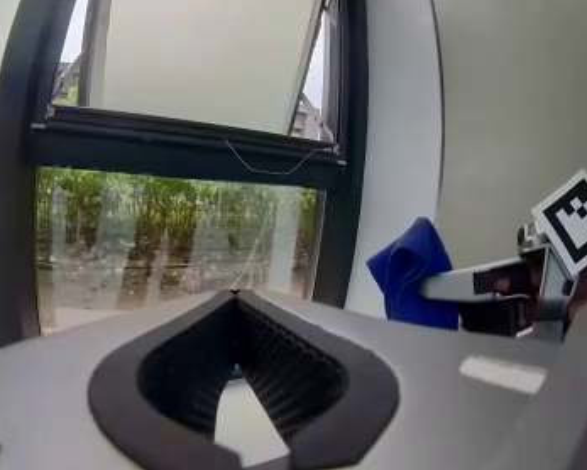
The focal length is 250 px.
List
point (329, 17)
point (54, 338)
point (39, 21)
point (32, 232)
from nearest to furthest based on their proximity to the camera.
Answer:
point (54, 338) → point (39, 21) → point (32, 232) → point (329, 17)

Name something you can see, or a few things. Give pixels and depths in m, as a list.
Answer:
- cloth (411, 269): 0.257 m

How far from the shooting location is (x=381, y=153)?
724mm

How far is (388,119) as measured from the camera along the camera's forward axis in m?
0.69

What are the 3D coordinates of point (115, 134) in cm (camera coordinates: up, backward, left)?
(19.9, -42.2, 37.1)

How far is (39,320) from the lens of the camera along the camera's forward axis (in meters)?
0.49

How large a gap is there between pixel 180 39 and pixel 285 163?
537 millimetres

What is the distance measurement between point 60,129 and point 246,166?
446 millimetres

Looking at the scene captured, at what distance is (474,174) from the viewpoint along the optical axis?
20.22 inches

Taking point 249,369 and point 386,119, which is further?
point 386,119

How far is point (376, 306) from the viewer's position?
764 millimetres

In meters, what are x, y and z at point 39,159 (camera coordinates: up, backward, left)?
(0.131, -0.360, 0.532)

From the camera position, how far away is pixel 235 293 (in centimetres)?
11.1

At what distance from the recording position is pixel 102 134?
0.41 m

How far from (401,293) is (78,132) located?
2.040ft

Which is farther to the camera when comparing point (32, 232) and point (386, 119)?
point (386, 119)

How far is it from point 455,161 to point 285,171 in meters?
0.42

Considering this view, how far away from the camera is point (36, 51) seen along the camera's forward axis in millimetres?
260
